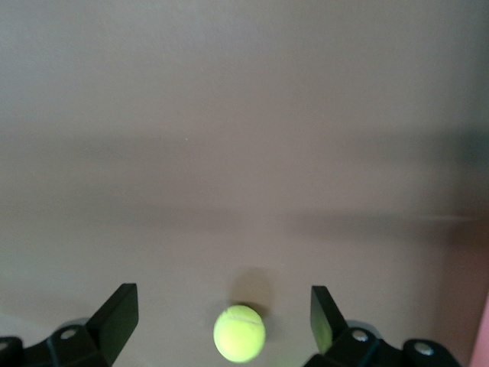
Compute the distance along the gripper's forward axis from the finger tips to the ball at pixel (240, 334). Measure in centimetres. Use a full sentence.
The forward offset of the ball at pixel (240, 334) from the gripper's fingertips along the approach axis is 18.8 centimetres.
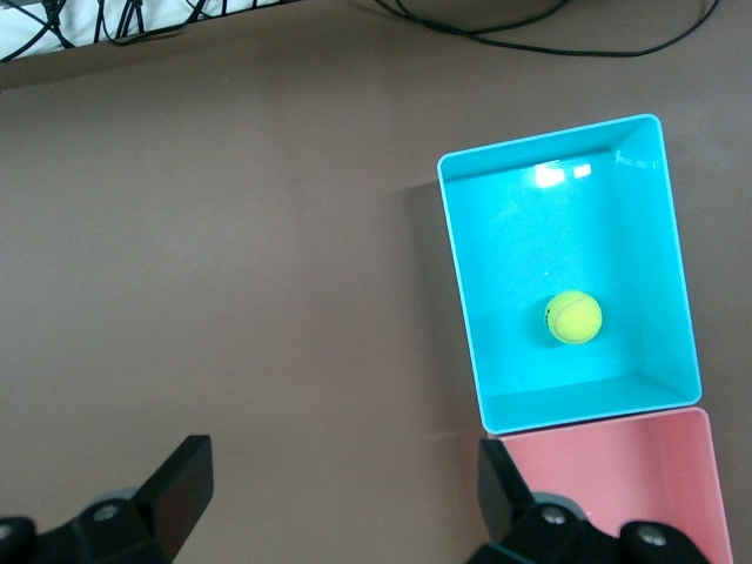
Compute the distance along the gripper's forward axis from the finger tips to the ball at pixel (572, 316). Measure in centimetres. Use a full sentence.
The forward offset of the ball at pixel (572, 316) from the gripper's fingertips along the approach axis is 37.3 centimetres.
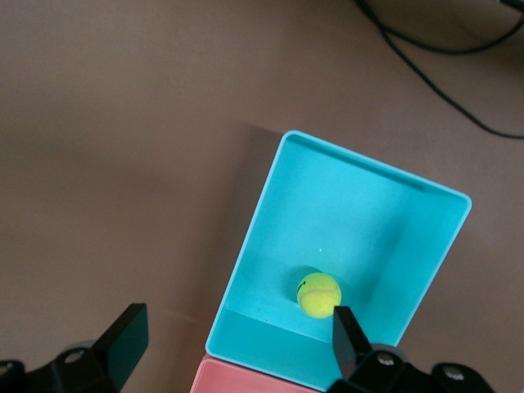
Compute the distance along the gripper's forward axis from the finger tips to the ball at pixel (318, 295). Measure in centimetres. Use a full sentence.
The forward offset of the ball at pixel (318, 295) from the gripper's fingertips along the approach axis is 27.7 centimetres.
